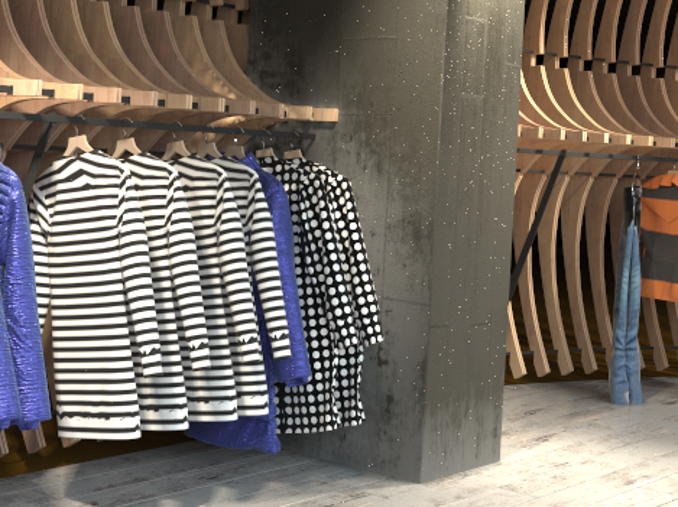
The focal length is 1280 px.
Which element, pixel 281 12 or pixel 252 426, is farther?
pixel 281 12

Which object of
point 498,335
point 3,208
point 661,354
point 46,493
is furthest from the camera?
point 661,354

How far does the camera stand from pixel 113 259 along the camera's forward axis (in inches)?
178

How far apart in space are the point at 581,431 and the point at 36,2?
350 centimetres

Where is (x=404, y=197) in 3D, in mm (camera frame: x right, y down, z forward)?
(276, -241, 5457)

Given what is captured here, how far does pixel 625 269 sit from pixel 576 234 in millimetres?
755

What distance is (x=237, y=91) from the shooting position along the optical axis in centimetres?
577

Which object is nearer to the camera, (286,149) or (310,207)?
(310,207)

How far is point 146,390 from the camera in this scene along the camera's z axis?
4784mm

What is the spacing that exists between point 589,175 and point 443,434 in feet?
9.85

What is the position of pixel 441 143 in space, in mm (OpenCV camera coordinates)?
(429, -460, 5350)

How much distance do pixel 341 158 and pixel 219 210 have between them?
3.06 ft

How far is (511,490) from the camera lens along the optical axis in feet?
17.8

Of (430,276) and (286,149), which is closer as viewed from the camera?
(430,276)

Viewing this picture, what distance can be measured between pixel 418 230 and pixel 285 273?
0.64 m

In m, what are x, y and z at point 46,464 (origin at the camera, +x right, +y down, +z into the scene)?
(-1.23, 0.88, 5.45)

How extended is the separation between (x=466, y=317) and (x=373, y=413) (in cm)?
58

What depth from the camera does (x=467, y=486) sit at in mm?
5464

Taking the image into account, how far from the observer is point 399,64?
5.45 metres

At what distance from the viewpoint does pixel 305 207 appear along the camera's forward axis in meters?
5.28

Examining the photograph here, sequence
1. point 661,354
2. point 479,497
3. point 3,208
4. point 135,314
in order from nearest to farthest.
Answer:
point 3,208 < point 135,314 < point 479,497 < point 661,354

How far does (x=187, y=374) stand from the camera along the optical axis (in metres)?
5.02

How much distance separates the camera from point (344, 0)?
18.5 ft
